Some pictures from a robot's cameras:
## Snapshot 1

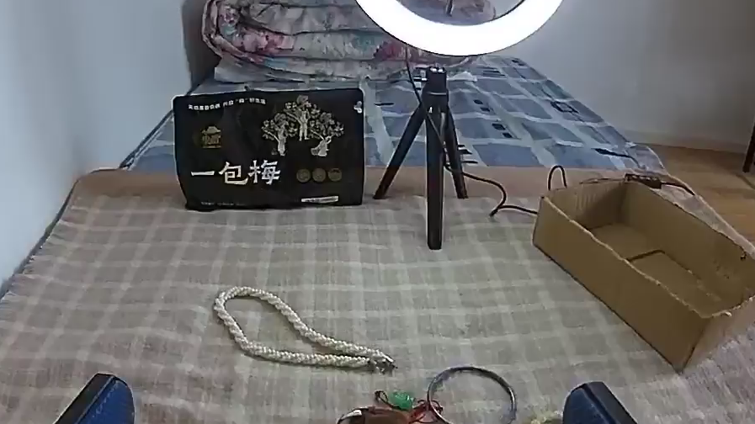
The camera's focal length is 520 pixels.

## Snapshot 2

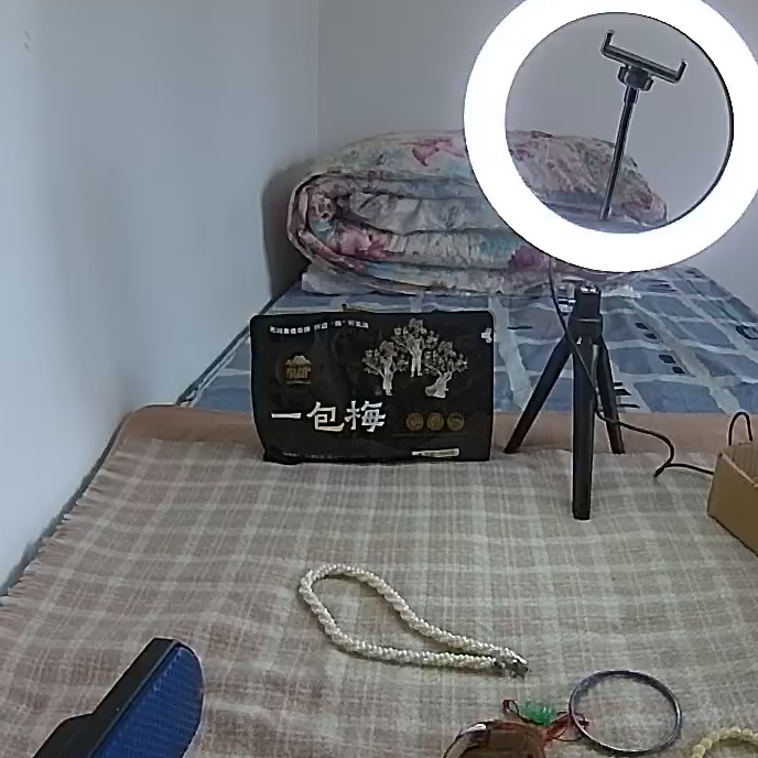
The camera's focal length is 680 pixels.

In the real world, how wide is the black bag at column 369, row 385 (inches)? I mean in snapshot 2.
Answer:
Roughly 6 inches.
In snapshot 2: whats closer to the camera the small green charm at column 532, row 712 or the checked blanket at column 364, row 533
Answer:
Should be the small green charm.
